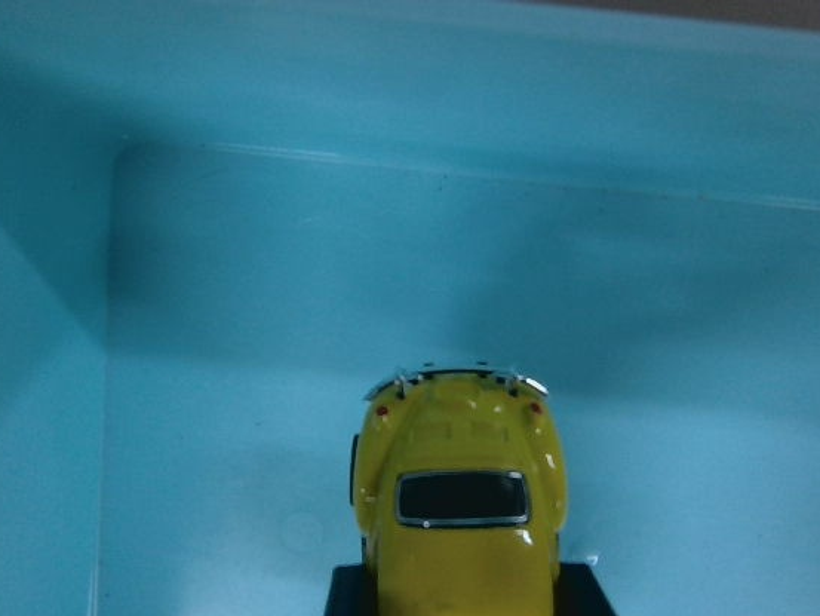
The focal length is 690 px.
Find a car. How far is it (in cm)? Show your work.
Position in the image: (457, 463)
Opposite edges: (362, 538), (556, 538)
Size in the image = 556 - 362 = 194 px
True size ~ 4.1 cm
Distance from the camera = focal length * true size / size in the image = 690 * 4.1 / 194 = 14.6 cm
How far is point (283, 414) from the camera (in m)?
0.208
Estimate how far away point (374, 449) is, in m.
0.149
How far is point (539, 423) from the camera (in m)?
0.151
